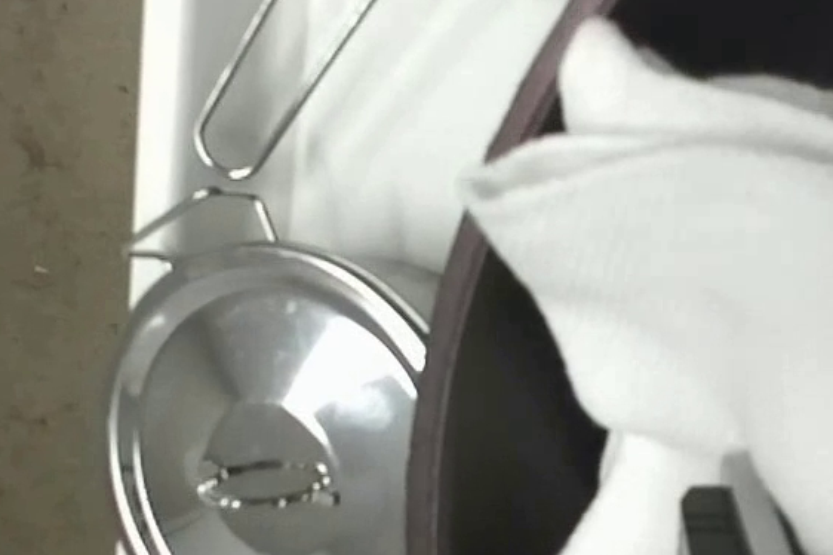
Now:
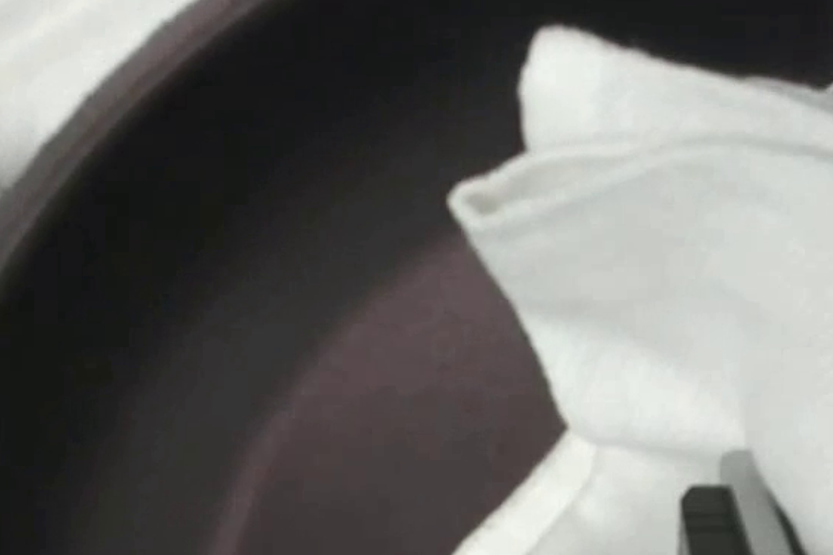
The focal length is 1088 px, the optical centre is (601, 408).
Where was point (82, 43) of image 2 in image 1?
[420, 101]
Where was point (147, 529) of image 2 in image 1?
hidden
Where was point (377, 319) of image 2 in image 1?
hidden
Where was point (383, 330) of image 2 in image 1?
hidden
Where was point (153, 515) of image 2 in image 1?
hidden
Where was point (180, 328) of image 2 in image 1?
hidden
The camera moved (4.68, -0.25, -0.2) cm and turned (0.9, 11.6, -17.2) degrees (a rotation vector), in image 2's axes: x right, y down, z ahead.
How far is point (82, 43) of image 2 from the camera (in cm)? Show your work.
Match in image 1: (420, 101)
Lens distortion: small
Without the rotation = (420, 101) rotated by (-0.9, -11.6, 17.2) degrees = (291, 30)
Parallax in x = 291 - 82 = 209 px
Pixels from centre = 291 - 601 = -310 px
Depth = (focal length * move right - pixels from centre * move ahead) / parallax = (1088 * 4.68 - (-310) * (-0.2)) / 209 = (5091.84 - 62) / 209 = 5029.84 / 209 = 24.1 cm
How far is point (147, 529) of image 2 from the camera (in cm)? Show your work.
Match in image 1: hidden, so can't triangulate
Depth by eye ≈ 22.9 cm
